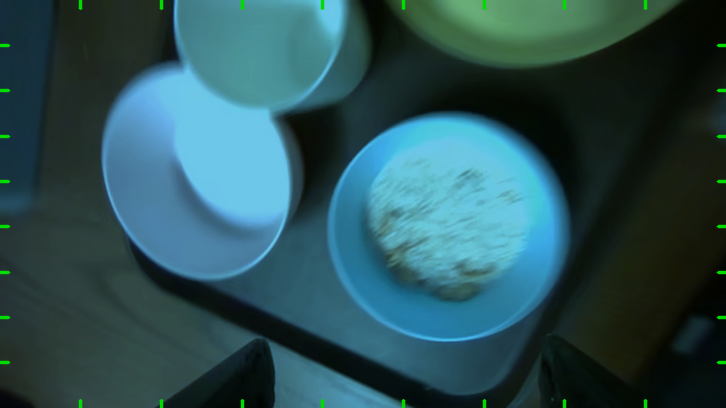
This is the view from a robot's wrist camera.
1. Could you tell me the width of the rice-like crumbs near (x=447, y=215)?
9.5 centimetres
